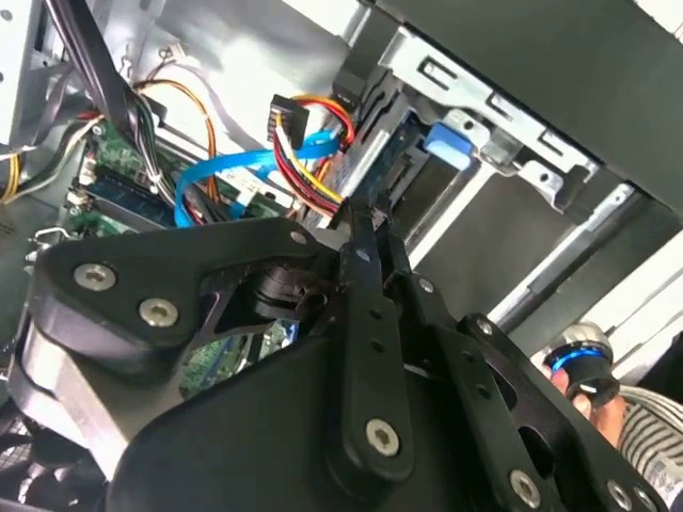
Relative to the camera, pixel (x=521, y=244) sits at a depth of eight inches.
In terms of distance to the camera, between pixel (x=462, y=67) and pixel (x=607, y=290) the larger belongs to pixel (x=607, y=290).
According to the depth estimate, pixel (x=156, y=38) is eleven inches from the camera.
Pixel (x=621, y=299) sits fifteen inches from the camera.
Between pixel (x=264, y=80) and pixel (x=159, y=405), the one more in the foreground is pixel (x=159, y=405).
